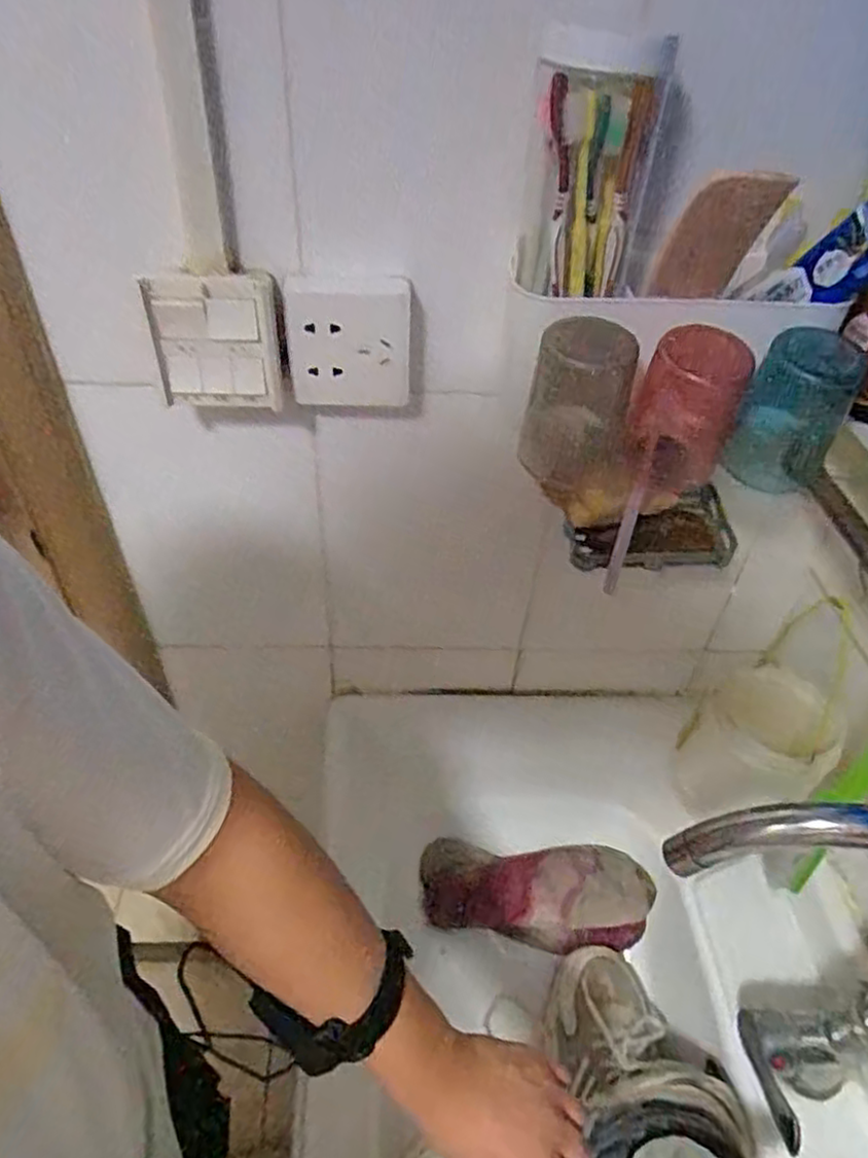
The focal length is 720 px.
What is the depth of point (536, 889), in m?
0.75
